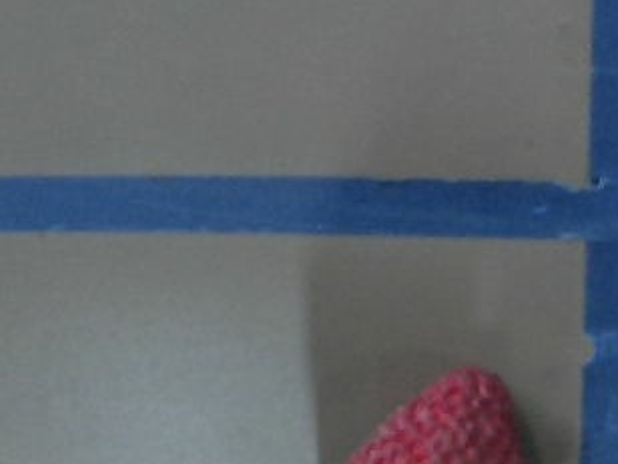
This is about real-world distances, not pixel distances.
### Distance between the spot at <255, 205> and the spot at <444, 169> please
That's roughly 3.3 cm.

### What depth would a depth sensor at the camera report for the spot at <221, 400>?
Roughly 16.8 cm from the viewpoint.

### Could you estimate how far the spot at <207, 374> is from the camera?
Roughly 16.7 cm.

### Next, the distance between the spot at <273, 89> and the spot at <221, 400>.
Roughly 5.6 cm.

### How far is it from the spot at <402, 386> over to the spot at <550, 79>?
The distance is about 5.8 cm.

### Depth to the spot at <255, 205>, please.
That's 16.2 cm.

